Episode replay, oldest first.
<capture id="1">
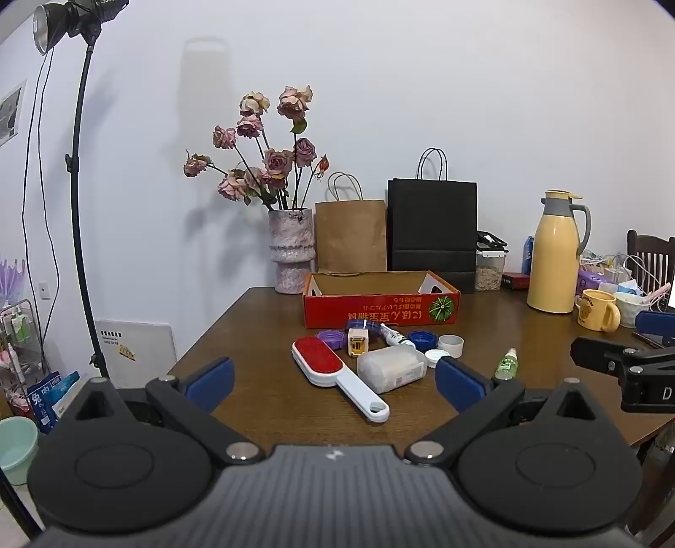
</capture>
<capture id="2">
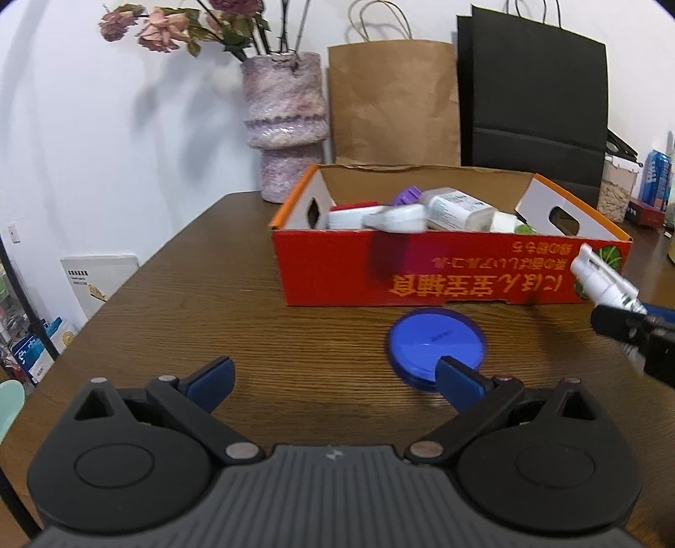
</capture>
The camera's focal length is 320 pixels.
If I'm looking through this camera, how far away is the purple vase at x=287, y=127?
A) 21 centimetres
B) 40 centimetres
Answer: B
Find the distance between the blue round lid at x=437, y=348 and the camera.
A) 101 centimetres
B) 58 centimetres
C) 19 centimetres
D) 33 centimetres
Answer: C
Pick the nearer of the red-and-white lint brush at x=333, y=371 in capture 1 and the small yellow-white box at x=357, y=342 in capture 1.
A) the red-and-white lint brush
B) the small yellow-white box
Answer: A
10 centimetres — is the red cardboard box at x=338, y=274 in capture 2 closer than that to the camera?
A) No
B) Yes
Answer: A
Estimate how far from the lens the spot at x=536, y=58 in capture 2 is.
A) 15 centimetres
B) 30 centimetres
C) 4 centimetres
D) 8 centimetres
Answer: B
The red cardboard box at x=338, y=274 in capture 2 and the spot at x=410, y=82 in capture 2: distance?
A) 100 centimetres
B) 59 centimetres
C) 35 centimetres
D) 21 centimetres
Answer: C
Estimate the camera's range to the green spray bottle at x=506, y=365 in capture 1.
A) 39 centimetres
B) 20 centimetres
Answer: A
